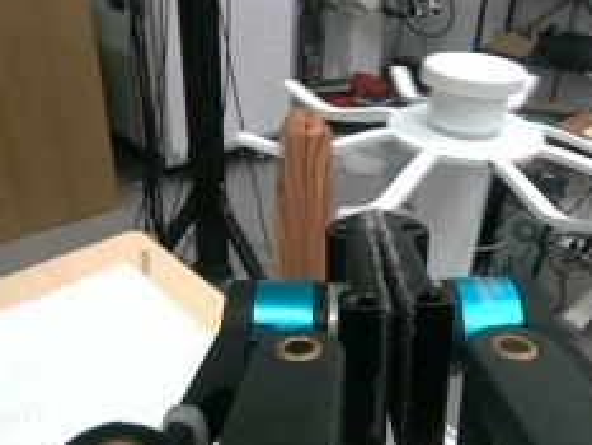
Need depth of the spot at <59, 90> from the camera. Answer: ~6.3 feet
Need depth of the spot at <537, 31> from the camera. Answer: ~9.4 feet
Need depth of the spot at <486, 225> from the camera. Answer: ~5.7 feet
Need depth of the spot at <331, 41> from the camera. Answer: ~10.2 feet
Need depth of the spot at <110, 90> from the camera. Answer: ~8.1 feet
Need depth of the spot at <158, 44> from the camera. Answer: ~5.9 feet
